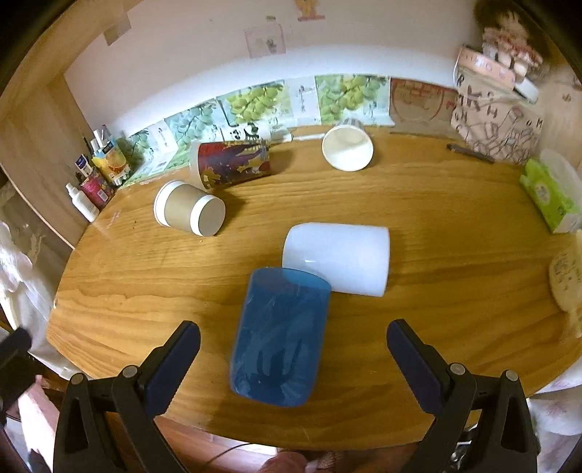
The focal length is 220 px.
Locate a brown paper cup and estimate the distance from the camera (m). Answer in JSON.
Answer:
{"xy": [189, 209], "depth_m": 0.241}

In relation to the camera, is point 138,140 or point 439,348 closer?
point 439,348

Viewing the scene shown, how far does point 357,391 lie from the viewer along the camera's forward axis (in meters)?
0.16

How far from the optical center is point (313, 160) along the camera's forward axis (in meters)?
0.33

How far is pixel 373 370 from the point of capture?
16.7 cm

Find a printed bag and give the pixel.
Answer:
(498,120)

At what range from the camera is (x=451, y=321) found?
172 millimetres

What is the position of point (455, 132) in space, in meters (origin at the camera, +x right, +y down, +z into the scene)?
(0.345, -0.266, 0.333)

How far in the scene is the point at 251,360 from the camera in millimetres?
146

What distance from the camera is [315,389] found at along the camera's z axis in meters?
0.17

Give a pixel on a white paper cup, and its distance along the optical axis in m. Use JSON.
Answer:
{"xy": [347, 147], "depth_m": 0.278}

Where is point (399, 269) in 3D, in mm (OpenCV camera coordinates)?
(107, 13, 212)

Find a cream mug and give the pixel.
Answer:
[567,276]

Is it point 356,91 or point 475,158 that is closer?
point 475,158

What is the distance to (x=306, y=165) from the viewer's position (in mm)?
326

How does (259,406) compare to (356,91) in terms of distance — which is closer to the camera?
(259,406)

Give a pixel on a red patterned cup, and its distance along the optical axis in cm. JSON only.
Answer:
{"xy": [232, 162], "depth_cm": 27.9}

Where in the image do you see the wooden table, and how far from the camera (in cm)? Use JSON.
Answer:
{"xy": [454, 218], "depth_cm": 23.1}

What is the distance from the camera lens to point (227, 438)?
152mm

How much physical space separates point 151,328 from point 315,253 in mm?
215

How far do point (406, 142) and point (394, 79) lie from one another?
5.93 inches

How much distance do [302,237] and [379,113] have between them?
392 mm

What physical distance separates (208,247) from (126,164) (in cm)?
45.4
